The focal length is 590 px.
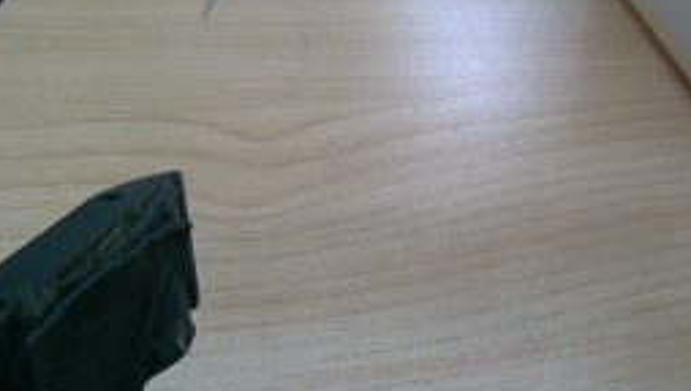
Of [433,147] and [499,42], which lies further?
[499,42]

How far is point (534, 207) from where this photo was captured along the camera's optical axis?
156 millimetres

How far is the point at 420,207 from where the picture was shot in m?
0.157

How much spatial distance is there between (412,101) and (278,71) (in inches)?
1.77

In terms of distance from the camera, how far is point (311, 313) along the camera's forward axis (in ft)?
0.447

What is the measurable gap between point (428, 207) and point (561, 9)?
0.120 m

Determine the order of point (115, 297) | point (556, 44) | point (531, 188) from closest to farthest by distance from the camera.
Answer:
point (115, 297)
point (531, 188)
point (556, 44)

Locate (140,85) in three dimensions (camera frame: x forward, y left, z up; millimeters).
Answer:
(192, 63, 34)

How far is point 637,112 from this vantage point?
0.595 feet

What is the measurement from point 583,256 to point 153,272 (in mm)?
107

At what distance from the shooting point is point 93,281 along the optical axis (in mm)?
67

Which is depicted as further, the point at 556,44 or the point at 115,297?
the point at 556,44

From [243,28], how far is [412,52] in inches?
2.38

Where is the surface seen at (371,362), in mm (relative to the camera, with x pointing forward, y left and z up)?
(128, -6, -36)

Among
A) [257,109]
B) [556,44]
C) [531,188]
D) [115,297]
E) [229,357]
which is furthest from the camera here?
[556,44]

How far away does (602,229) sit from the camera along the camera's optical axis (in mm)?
150

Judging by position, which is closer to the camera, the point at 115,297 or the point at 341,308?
the point at 115,297

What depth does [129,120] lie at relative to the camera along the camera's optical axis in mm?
181

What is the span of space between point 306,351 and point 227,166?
0.199 ft

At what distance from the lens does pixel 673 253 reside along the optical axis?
0.471ft

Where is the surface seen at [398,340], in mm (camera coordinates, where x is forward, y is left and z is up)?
(131, -12, -32)

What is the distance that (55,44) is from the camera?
20.7 centimetres

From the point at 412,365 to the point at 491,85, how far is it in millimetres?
103
